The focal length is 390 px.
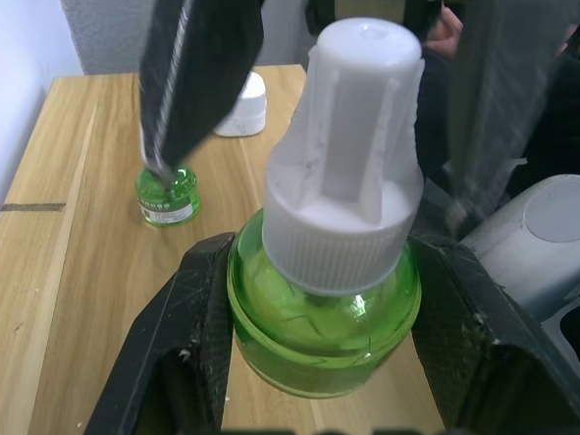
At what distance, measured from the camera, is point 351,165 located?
0.06m

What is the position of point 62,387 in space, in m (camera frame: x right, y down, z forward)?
(-0.114, 0.085, 0.191)

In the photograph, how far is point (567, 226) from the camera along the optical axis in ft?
1.02

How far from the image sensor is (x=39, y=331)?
21.3 centimetres

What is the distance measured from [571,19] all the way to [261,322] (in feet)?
0.23

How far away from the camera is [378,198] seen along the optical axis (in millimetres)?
56

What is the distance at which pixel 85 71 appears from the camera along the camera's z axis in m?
0.63

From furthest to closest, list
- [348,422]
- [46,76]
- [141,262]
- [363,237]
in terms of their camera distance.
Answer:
[46,76] → [141,262] → [348,422] → [363,237]

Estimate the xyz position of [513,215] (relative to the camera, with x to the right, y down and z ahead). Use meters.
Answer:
(0.201, -0.002, 0.347)

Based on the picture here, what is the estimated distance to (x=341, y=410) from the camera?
187 millimetres

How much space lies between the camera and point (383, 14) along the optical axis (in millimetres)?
108

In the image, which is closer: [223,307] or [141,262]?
[223,307]

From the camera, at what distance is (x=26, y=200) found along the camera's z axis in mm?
289

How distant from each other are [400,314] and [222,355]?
34 mm

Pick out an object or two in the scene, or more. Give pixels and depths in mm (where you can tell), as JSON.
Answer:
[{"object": "small white rounded heater", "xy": [241, 107]}, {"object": "white ribbed cap", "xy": [329, 277], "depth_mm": 62}]

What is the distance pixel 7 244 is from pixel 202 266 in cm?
25.4

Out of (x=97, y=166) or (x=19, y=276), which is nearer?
(x=19, y=276)

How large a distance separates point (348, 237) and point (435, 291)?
27 millimetres
